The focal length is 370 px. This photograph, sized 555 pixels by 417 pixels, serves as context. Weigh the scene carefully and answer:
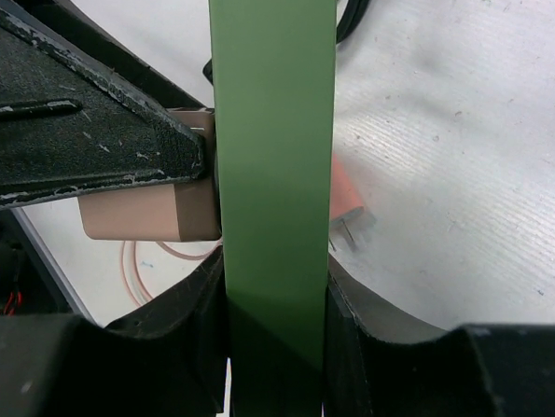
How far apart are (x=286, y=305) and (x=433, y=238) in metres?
0.140

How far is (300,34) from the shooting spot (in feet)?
0.281

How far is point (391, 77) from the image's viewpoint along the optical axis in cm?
23.8

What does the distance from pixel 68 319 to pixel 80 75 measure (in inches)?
3.05

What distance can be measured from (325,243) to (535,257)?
151 millimetres

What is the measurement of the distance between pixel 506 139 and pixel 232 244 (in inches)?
7.06

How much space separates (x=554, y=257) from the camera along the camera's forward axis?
184 millimetres

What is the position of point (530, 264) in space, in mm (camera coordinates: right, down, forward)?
(132, 29, 189)

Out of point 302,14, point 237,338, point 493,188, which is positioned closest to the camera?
point 302,14

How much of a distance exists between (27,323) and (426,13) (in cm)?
26.8

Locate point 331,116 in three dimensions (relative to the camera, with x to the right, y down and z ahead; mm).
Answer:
(13, -23, 91)

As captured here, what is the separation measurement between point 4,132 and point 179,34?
0.281 m

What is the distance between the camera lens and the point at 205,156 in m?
0.106

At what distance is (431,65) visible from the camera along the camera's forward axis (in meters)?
0.227

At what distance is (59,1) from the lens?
0.120 metres

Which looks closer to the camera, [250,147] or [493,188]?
[250,147]

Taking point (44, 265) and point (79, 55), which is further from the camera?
point (44, 265)

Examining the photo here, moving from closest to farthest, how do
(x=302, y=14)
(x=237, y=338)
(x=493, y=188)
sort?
1. (x=302, y=14)
2. (x=237, y=338)
3. (x=493, y=188)

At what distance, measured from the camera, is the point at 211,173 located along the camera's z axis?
108 mm

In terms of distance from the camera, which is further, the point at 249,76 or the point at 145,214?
the point at 145,214

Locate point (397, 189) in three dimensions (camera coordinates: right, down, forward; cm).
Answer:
(7.4, -1.1, 22.6)

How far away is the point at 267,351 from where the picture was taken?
0.353ft

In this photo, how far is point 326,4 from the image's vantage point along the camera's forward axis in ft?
0.275
